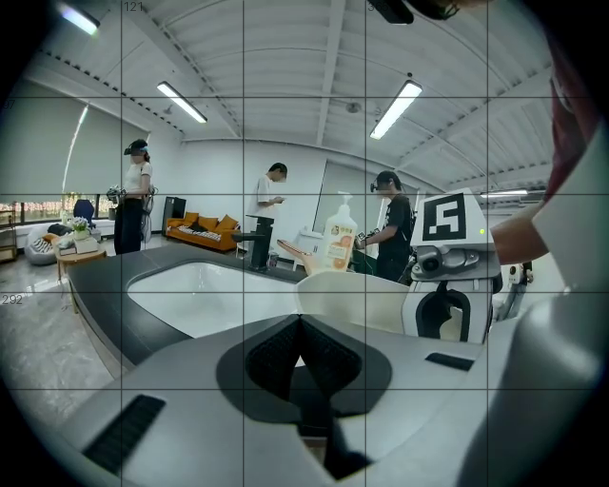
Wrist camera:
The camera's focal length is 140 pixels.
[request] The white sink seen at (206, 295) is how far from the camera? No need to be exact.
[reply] Estimated at 0.38 metres.
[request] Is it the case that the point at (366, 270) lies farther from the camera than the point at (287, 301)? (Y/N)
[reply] Y
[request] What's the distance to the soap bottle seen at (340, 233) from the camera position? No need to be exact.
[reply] 0.42 metres, roughly.
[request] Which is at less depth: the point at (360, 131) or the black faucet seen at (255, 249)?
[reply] The closer one is the black faucet seen at (255, 249).
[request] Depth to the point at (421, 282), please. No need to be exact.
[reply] It's about 0.14 metres away.
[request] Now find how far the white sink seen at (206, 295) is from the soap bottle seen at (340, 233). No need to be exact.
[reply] Just about 0.45 metres.
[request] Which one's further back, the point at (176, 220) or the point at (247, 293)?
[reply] the point at (176, 220)
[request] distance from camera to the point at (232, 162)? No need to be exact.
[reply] About 3.00 metres from the camera.
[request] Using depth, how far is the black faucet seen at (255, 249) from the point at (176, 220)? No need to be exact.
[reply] Estimated: 3.62 metres.
